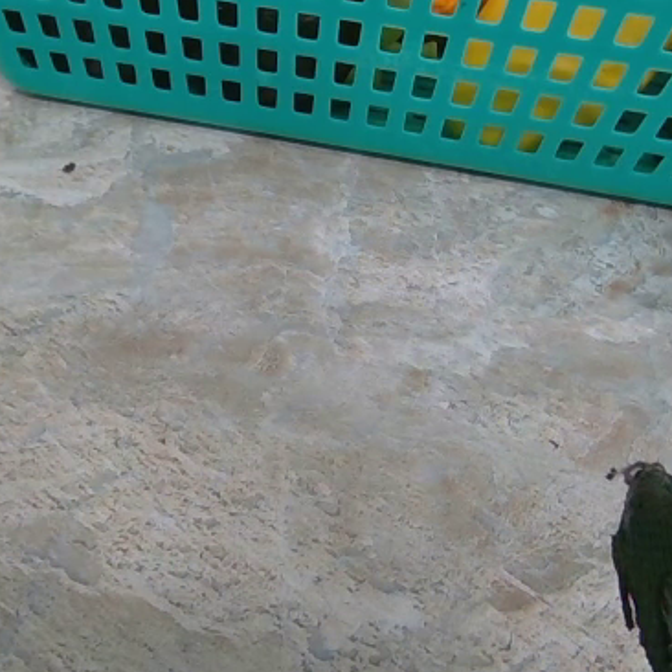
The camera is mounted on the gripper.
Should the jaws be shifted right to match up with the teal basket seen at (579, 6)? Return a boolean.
true
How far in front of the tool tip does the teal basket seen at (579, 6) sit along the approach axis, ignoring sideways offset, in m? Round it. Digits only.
0.10
